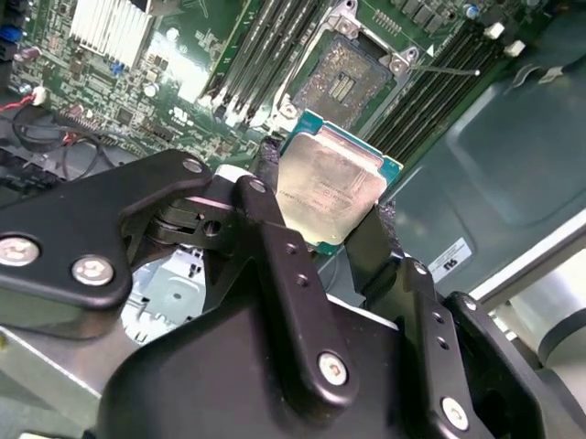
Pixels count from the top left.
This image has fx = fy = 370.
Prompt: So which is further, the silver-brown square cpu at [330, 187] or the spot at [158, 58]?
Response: The spot at [158, 58] lies farther out.

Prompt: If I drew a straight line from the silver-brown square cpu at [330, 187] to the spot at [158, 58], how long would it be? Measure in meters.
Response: About 0.196 m apart.

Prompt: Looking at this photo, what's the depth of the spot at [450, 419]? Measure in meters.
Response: Roughly 0.065 m.

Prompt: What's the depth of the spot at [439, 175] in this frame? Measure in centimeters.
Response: 27.4 cm.

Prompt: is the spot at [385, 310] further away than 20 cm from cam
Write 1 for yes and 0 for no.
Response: 0

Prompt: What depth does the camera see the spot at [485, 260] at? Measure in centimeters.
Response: 19.8 cm from the camera.

